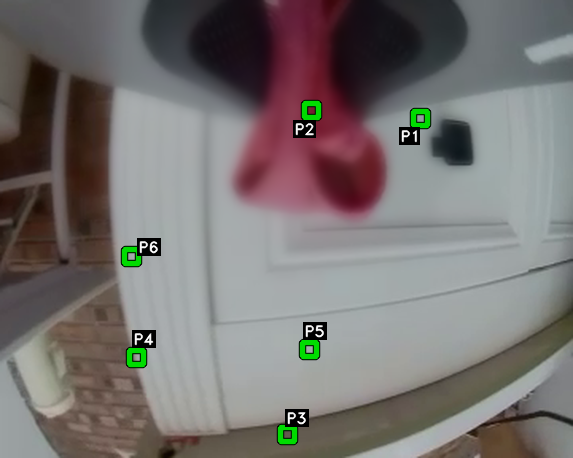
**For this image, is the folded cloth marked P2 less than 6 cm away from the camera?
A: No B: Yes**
A: No

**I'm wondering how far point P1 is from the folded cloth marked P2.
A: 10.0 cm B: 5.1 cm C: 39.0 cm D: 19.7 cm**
A: 10.0 cm

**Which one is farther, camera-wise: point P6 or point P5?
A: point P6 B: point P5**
B: point P5

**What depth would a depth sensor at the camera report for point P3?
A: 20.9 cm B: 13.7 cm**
B: 13.7 cm

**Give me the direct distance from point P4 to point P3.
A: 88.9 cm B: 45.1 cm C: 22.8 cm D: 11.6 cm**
D: 11.6 cm

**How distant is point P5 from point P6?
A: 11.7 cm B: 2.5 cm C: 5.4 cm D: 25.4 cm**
A: 11.7 cm

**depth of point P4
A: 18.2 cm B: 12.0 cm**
B: 12.0 cm

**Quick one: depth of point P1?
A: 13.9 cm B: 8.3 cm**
A: 13.9 cm

